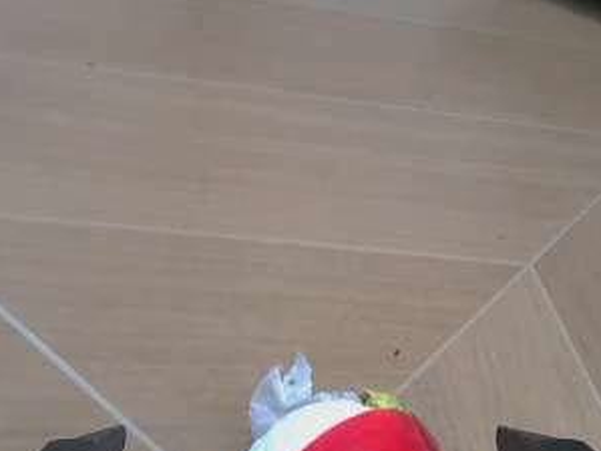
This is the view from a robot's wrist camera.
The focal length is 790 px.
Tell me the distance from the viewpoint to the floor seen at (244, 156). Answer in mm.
398
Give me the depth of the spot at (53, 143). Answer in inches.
14.6
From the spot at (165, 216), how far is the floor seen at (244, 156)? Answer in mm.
68
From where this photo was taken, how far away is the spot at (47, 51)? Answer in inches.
17.4
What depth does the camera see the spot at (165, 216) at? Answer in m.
0.345
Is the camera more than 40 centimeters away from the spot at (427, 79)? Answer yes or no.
Yes
